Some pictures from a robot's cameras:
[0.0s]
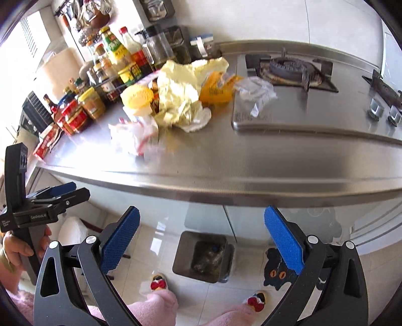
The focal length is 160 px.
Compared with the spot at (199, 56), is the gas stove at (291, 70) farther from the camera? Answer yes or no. no
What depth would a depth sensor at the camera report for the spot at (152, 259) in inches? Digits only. 34.4
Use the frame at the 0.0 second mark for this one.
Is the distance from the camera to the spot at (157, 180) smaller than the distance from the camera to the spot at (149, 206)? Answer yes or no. yes
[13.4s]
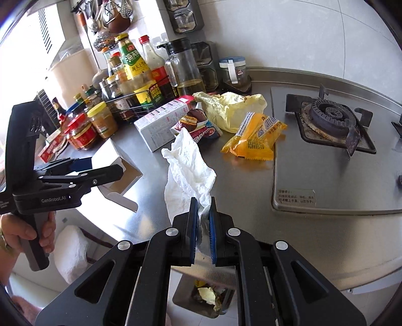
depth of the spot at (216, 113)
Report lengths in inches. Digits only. 11.9
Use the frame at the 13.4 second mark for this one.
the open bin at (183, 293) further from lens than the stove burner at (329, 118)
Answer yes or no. yes
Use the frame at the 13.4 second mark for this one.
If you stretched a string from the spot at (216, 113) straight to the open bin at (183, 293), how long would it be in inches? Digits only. 26.7
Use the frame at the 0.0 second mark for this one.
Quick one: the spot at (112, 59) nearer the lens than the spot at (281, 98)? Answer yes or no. no
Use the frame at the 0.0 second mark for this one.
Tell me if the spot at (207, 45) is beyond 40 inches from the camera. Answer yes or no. no
